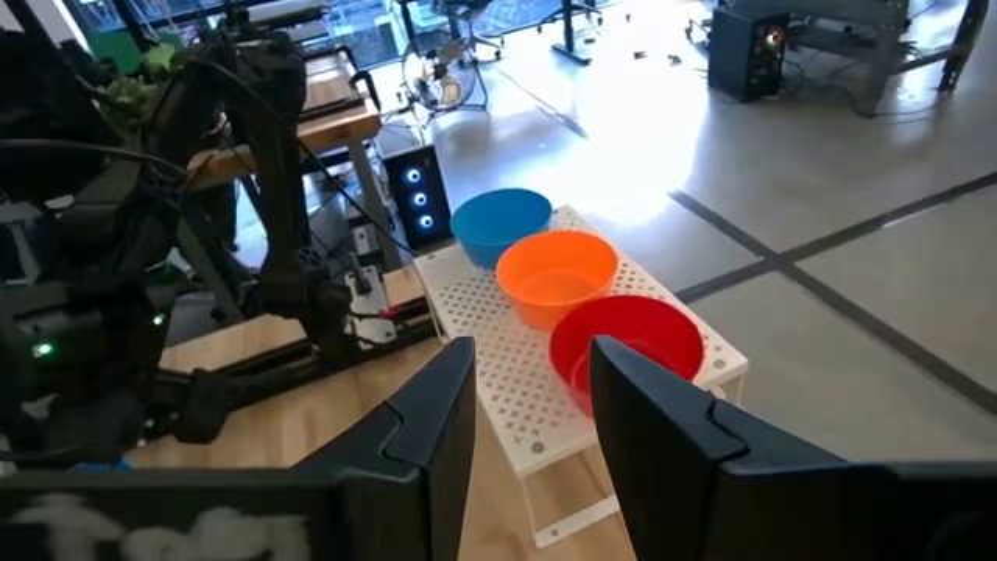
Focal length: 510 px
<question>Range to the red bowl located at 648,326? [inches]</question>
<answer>Roughly 17.3 inches</answer>
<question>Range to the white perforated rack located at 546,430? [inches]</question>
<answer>Roughly 15.9 inches</answer>
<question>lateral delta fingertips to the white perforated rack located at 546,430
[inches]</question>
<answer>Right by 1.1 inches</answer>
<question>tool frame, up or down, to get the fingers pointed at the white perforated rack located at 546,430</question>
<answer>Down</answer>
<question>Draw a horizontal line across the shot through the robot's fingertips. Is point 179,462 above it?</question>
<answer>No</answer>
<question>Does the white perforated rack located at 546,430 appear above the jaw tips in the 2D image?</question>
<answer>No</answer>
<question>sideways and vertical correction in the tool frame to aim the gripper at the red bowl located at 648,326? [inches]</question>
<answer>Right by 4.8 inches; down by 5.5 inches</answer>
